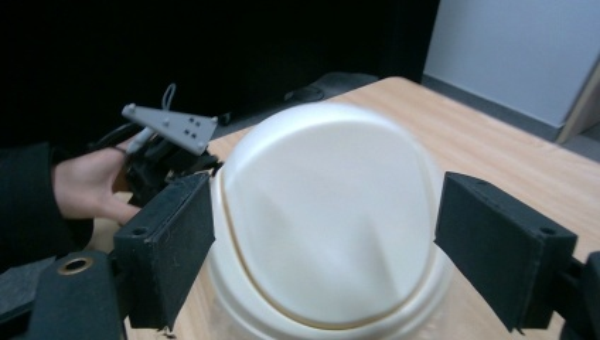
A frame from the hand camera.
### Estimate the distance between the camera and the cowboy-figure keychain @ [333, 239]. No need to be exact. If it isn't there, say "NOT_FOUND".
NOT_FOUND

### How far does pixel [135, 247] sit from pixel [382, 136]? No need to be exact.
11 centimetres

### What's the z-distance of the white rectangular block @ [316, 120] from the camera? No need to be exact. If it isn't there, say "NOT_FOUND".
NOT_FOUND

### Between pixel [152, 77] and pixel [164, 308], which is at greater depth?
Pixel [152, 77]

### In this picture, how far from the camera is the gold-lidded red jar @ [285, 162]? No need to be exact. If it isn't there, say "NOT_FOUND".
NOT_FOUND

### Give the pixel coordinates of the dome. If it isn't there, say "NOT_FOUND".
[326, 218]

